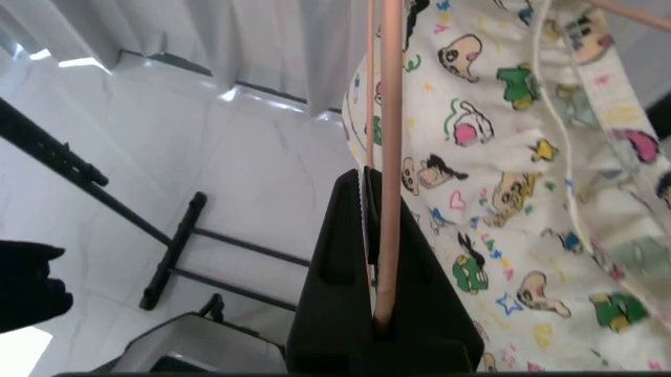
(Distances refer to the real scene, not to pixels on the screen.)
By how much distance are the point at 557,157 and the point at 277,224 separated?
102.4 cm

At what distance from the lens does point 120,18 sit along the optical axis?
4.262ft

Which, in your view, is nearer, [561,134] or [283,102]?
[561,134]

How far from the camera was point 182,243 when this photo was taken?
1121 mm

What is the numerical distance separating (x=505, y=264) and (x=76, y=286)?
1.251m

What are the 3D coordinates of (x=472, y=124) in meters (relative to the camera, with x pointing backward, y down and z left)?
(-0.262, -0.050, -0.107)

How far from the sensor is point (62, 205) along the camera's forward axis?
3.851 ft

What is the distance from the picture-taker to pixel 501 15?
21.2 cm

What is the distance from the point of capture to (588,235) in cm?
20.3

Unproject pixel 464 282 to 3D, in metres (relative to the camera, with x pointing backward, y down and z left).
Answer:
(-0.369, 0.102, -0.143)

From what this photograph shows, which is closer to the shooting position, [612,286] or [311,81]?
[612,286]

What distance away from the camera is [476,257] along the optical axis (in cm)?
32.4

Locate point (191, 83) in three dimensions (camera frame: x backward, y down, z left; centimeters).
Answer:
(-140.7, -43.8, 58.8)

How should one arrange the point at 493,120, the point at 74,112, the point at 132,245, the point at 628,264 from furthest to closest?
the point at 74,112
the point at 132,245
the point at 493,120
the point at 628,264

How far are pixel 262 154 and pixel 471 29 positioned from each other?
1.108 metres

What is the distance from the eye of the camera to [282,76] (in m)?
1.321

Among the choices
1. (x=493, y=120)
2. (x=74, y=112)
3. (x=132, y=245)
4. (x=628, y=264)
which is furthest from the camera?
(x=74, y=112)

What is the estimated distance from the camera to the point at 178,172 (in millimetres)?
1246

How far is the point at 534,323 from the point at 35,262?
650mm

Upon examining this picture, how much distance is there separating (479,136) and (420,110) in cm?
6.6

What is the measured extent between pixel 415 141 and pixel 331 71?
3.112 feet

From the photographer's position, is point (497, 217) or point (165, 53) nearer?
point (497, 217)

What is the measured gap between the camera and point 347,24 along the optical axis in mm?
1050
